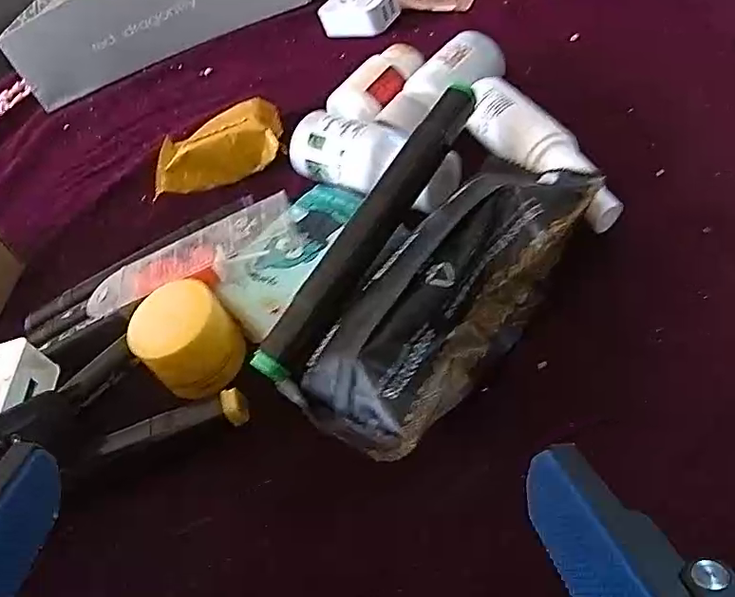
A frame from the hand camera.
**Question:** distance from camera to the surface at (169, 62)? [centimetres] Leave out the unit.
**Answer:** 45.8

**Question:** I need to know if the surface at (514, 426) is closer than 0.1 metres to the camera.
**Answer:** nope

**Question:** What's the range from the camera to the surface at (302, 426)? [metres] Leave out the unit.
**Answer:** 0.209

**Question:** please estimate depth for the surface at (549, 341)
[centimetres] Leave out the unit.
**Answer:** 20.1

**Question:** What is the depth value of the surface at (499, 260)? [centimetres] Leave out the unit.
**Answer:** 19.3

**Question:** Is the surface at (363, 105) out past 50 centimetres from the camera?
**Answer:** nope

